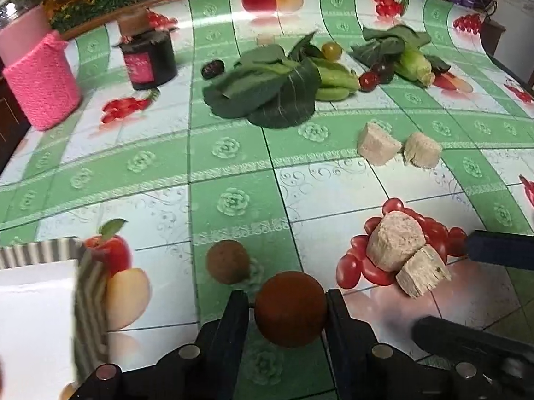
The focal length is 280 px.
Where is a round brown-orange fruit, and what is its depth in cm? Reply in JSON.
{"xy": [290, 312], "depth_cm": 10.0}
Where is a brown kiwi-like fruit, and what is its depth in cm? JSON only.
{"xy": [228, 261], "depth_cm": 13.4}
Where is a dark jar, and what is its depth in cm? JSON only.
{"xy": [149, 59], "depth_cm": 23.2}
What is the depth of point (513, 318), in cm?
13.0
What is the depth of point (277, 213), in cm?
17.1
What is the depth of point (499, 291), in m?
0.14
